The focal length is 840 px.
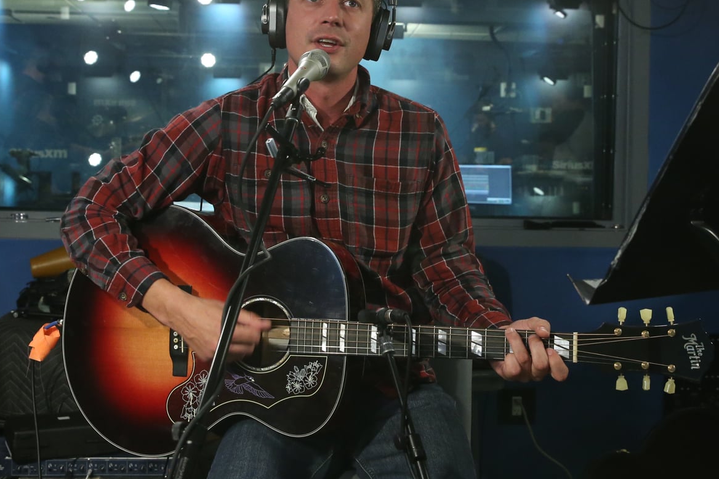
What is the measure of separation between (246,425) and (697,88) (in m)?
2.57

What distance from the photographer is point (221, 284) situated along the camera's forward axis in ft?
6.46

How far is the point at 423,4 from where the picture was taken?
12.0ft

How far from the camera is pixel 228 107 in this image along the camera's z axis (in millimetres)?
2159

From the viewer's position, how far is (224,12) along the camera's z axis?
11.8ft

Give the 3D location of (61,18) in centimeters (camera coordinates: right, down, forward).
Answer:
(-130, -96, 359)

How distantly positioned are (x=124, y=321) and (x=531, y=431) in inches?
77.0

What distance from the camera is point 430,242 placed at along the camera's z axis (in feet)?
7.21

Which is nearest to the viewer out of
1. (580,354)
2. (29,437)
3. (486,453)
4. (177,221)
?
(580,354)

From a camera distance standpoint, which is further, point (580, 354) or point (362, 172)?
point (362, 172)

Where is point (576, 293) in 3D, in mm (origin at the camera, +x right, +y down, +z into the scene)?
(908, 222, 3534)

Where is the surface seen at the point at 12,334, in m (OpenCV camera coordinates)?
(-1.21, 0.33, 2.96)

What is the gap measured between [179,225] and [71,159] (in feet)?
5.73

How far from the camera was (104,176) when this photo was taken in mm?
2074

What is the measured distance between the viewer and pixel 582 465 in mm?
3506

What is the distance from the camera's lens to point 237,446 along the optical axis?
186cm

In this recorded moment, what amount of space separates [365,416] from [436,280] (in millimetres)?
387

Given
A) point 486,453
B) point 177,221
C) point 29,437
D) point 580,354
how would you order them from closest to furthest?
1. point 580,354
2. point 177,221
3. point 29,437
4. point 486,453

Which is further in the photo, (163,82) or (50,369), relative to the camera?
(163,82)

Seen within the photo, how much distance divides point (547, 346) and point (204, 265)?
2.66 feet

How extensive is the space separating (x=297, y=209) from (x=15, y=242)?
178 cm

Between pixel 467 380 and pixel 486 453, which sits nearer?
pixel 467 380

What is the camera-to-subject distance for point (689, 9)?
3.49m
